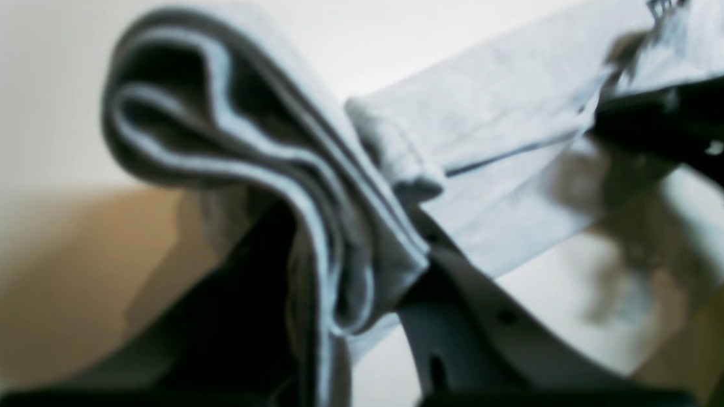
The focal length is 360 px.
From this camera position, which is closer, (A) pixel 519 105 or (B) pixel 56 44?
(B) pixel 56 44

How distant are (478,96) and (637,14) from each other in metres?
0.166

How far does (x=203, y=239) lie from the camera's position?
0.169 meters

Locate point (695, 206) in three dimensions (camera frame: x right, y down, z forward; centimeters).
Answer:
(25.6, 0.2, 27.7)

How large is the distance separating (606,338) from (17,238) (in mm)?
339

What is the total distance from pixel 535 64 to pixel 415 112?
3.67 inches

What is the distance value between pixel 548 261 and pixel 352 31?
192 millimetres

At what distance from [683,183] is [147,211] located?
362mm

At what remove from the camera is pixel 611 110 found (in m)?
0.233

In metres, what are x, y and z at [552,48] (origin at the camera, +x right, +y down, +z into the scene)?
(0.127, -0.104, 0.240)

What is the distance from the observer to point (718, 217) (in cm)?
28.4

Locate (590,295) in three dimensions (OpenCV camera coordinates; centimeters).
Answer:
(15.6, 6.3, 24.8)

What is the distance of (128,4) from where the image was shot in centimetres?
17.4

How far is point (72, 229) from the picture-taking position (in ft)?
0.503

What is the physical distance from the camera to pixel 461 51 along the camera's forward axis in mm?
227

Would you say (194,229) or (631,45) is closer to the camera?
(194,229)

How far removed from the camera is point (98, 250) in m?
0.156

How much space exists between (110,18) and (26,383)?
0.171m

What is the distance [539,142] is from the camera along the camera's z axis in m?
0.226

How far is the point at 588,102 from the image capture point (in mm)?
241

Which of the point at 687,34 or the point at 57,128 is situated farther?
the point at 687,34
